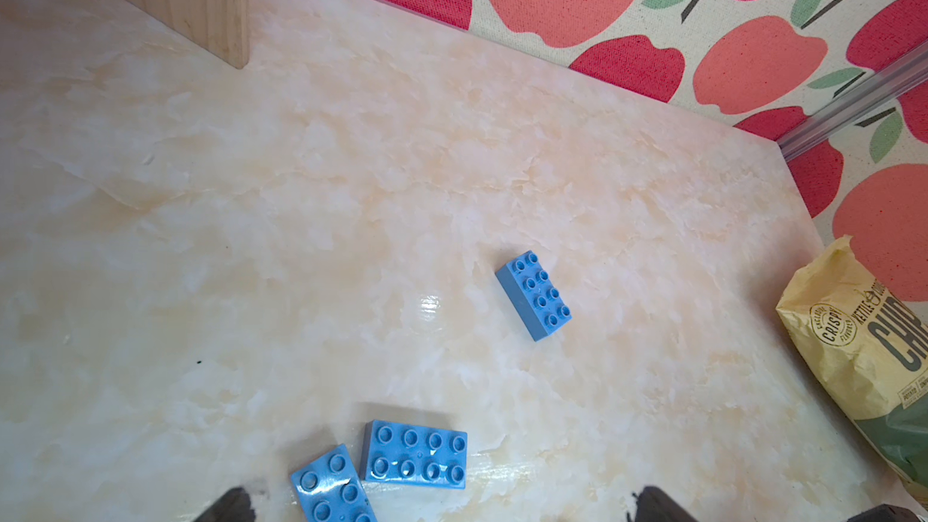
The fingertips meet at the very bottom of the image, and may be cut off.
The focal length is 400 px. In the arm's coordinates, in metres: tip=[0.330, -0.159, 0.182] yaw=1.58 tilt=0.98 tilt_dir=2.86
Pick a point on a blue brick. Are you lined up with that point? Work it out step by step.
Blue brick: pixel (328, 488)
Going straight down, the gripper lands at: (339, 496)
Offset right in the picture: about -0.007 m
Offset up in the picture: about 0.004 m
Picture right, in the arm's axes = (cos(yaw), sin(yaw)) = (cos(1.58), sin(1.58)) = (-0.009, 1.000)
Picture up, in the arm's axes = (-sin(yaw), cos(yaw)) = (-1.000, -0.009)
Move = offset right * picture right + offset up * picture up = -0.007 * (-0.009, 1.000) + 0.004 * (-1.000, -0.009) = (-0.004, -0.007) m
New position = tip + move = (0.330, -0.159) + (-0.004, -0.007) = (0.326, -0.166) m
Distance to move = sqrt((-0.004)^2 + (-0.007)^2) = 0.008 m
Lined up (within 0.02 m)? 0.008 < 0.02, so yes
